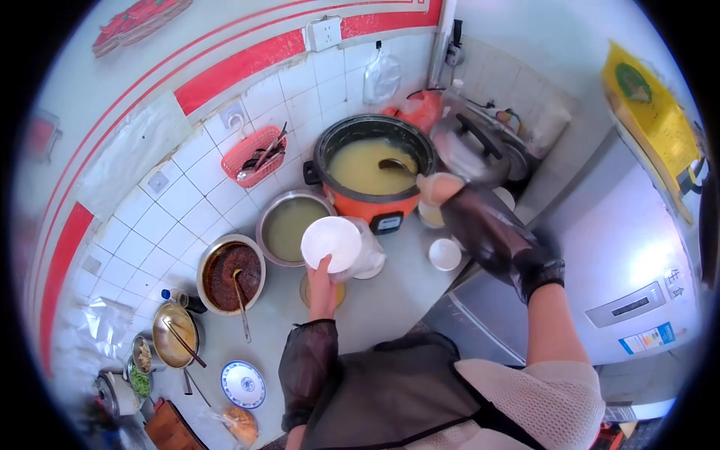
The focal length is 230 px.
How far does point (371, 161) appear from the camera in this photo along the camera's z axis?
0.750 metres

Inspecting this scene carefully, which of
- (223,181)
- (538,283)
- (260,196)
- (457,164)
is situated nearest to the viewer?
(538,283)

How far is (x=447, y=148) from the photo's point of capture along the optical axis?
771 millimetres

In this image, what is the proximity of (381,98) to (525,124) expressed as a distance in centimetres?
57.5

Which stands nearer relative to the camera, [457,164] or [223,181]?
[223,181]

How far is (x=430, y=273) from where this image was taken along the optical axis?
30.67 inches

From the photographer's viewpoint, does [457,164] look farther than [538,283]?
Yes

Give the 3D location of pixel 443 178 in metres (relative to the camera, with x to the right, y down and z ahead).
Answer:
(0.145, -0.097, 0.411)

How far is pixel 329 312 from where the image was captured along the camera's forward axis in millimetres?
436

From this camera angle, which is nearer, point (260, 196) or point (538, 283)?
point (538, 283)

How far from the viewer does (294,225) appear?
765 millimetres

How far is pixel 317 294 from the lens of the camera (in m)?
0.425

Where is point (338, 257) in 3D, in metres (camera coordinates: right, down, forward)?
(-0.064, 0.061, 0.518)

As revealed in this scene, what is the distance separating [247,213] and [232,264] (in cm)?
17.7

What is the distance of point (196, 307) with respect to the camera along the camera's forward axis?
2.066 feet

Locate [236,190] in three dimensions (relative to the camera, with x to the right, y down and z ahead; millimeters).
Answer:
(-396, -121, 613)

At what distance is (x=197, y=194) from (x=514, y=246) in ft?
2.439

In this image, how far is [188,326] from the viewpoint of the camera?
0.601m

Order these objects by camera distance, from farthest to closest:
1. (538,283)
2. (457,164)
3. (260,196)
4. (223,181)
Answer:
(457,164) → (260,196) → (223,181) → (538,283)

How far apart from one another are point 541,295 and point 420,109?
823 mm

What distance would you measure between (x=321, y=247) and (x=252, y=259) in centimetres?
31.2

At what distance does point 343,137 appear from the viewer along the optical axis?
761mm

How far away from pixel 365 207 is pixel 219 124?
46.2cm
